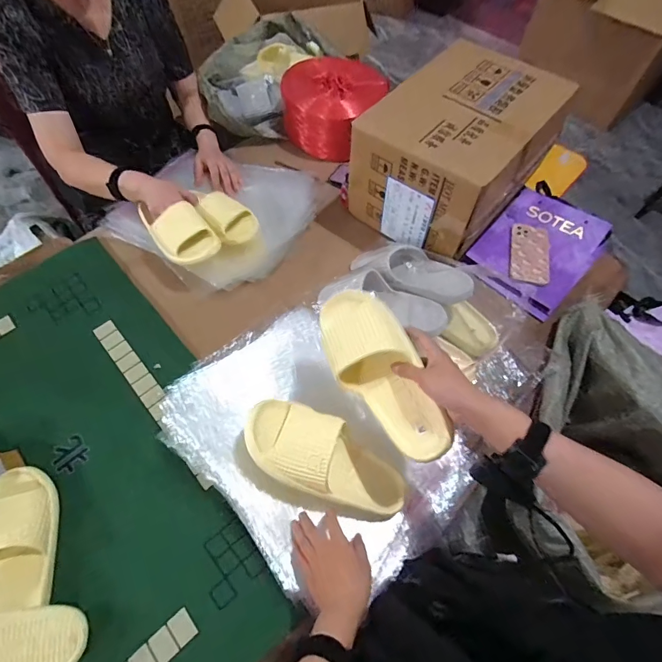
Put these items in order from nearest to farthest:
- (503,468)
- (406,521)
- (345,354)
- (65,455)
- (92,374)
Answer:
(503,468)
(345,354)
(406,521)
(65,455)
(92,374)

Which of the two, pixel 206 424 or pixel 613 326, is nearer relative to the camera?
pixel 206 424

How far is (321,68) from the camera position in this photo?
957 millimetres

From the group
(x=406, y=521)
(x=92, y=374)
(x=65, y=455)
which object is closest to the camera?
(x=406, y=521)

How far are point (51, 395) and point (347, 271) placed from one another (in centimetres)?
60.1

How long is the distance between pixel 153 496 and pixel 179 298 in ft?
1.207

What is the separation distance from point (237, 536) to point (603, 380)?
0.662 m

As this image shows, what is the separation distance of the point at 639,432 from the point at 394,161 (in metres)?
0.627

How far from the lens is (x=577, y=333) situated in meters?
0.733

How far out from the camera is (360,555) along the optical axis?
52.5 centimetres

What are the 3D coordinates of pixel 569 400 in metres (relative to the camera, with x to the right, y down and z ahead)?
(0.415, 0.121, 0.685)

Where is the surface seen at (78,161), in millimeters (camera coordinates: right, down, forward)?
(-540, -363, 843)

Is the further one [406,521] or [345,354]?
[406,521]

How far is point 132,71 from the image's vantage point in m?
0.885

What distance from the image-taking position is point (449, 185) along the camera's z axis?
682mm

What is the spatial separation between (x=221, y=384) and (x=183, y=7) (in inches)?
72.71

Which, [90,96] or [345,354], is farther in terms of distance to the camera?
[90,96]

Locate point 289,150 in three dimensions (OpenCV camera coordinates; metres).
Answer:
(-0.109, -0.473, 1.032)

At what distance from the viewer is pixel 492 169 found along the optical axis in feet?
2.169

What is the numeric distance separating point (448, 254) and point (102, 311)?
702 mm

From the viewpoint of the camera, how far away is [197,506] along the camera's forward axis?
2.048ft

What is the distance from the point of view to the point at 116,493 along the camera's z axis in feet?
2.069

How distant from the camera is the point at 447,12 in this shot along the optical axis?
2.148 metres
